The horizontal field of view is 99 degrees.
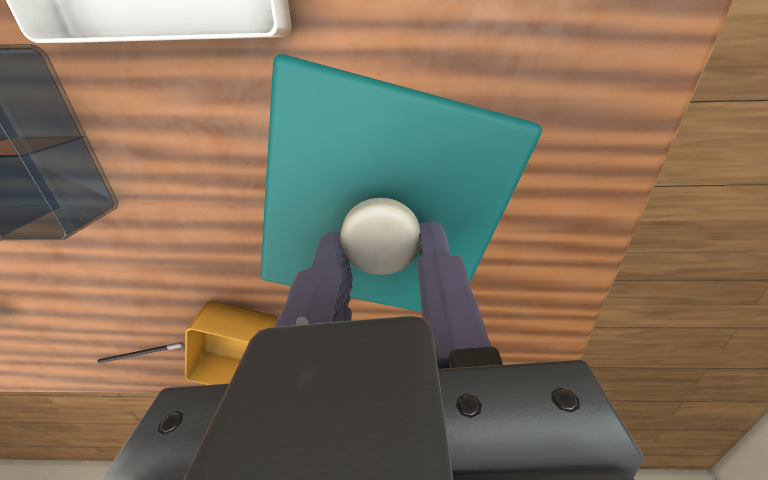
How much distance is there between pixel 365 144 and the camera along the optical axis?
149mm

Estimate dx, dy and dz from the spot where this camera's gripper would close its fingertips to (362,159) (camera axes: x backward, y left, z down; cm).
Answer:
(0.6, 1.0, -4.3)

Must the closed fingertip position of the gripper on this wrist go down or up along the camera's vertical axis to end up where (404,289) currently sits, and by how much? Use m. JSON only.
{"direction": "down", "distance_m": 0.023}

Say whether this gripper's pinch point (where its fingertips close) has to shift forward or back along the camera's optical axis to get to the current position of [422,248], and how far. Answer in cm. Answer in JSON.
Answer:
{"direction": "back", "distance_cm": 2.6}

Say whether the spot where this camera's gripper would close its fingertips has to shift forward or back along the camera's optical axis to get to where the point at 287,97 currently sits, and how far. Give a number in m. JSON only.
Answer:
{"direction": "back", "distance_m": 0.019}

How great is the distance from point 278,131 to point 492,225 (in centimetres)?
11.3

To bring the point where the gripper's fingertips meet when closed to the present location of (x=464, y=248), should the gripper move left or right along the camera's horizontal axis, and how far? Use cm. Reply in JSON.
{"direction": "right", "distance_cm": 4.3}

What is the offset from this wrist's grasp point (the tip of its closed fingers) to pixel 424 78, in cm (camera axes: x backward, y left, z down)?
(-17.7, -4.1, -17.0)

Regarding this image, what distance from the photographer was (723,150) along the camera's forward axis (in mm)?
1100

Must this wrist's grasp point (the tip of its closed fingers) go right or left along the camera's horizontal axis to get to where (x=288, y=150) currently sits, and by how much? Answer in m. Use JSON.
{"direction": "left", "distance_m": 0.044}

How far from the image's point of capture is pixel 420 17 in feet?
1.01

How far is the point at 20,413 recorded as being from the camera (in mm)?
2018

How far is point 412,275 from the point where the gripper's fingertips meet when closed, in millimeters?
36

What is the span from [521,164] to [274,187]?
118 millimetres

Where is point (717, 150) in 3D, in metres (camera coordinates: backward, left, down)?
(-1.100, -1.114, -0.299)

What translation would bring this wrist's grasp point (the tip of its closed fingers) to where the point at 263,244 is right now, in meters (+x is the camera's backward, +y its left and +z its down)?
(-0.021, 0.066, -0.003)

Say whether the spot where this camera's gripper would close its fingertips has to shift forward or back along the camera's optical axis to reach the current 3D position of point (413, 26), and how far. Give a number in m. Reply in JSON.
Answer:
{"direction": "forward", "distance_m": 0.154}

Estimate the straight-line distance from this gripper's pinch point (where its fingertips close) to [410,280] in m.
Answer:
0.04

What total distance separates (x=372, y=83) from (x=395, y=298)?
0.12 metres

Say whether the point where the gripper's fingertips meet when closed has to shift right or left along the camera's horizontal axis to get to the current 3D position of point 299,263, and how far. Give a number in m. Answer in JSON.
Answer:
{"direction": "left", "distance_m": 0.047}
